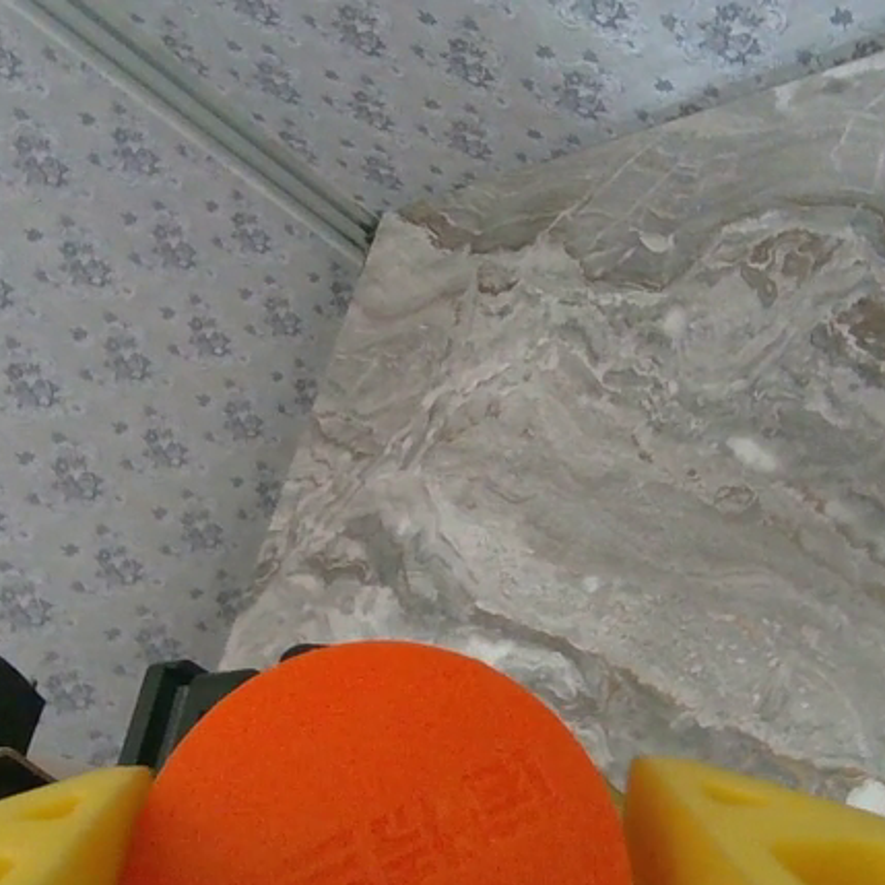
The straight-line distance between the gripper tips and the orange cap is 1.5 cm.
